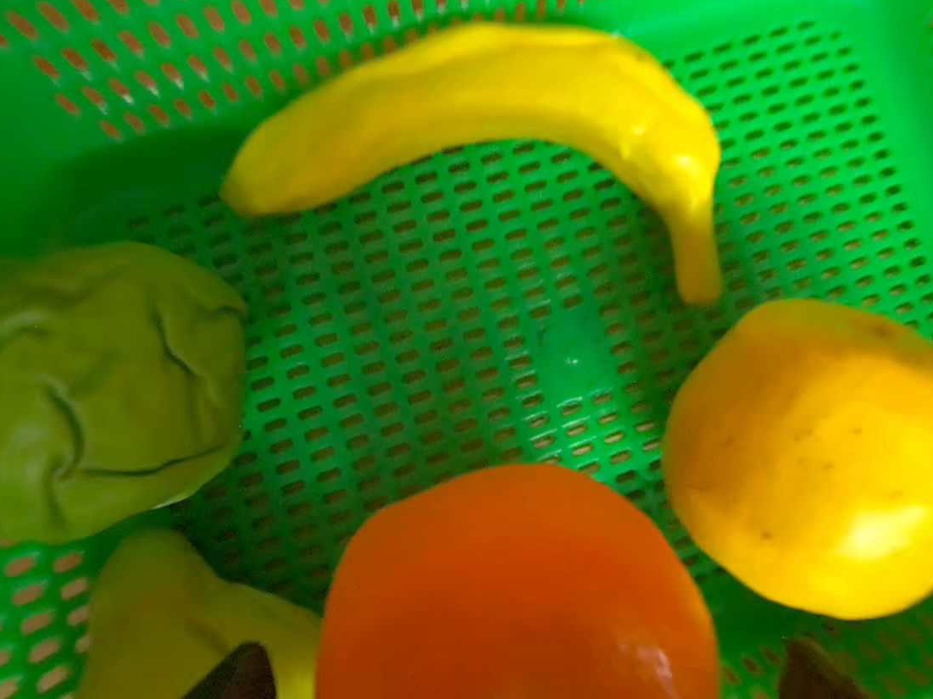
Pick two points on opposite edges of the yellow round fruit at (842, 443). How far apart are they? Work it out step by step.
Physical size: about 7.2 cm
Edges: (741, 581), (921, 337)
Apparent size = sqrt((921 - 741)^2 + (581 - 337)^2) = 303 px
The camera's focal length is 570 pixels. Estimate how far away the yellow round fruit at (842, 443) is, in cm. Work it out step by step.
Depth = focal length * physical size / apparent size = 570 * 7.2 / 303 = 13.5 cm
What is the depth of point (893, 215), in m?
0.211
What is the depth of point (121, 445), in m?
0.127
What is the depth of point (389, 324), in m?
0.190
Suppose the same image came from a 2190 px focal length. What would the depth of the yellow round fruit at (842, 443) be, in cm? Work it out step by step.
Depth = focal length * physical size / apparent size = 2190 * 7.2 / 303 = 52.0 cm
